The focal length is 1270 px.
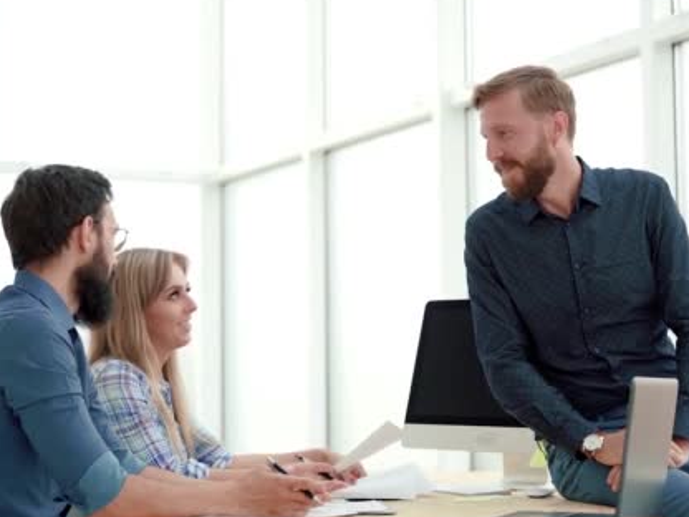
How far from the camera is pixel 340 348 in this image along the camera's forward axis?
6.38 m

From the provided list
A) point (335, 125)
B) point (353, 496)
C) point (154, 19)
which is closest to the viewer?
point (353, 496)

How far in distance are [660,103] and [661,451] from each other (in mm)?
2056

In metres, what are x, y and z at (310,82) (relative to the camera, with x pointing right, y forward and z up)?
(-0.17, 6.49, 0.90)

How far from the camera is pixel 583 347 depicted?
2702 mm

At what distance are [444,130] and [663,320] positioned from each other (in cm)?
256

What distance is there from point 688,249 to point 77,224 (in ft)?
4.33

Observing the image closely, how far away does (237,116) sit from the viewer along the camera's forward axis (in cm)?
748

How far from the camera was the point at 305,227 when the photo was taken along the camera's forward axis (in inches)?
259

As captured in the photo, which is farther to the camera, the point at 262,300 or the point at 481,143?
the point at 262,300

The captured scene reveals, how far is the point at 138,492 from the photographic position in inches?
96.0

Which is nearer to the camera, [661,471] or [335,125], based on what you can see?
[661,471]

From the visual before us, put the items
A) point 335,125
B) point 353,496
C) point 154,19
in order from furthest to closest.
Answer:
point 154,19 → point 335,125 → point 353,496

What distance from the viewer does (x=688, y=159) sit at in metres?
4.06

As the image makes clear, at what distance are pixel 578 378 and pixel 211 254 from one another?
5.03 metres

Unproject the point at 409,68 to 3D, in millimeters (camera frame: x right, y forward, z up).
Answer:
(296, 5740, 859)

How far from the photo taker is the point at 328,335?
648cm

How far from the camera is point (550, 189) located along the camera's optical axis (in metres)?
2.80

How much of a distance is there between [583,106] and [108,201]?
225 centimetres

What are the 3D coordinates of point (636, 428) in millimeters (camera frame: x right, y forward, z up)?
(480, 2070, -279)

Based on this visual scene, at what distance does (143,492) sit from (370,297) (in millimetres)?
3719

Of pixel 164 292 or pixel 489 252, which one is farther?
pixel 164 292

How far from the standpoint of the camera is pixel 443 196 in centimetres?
518
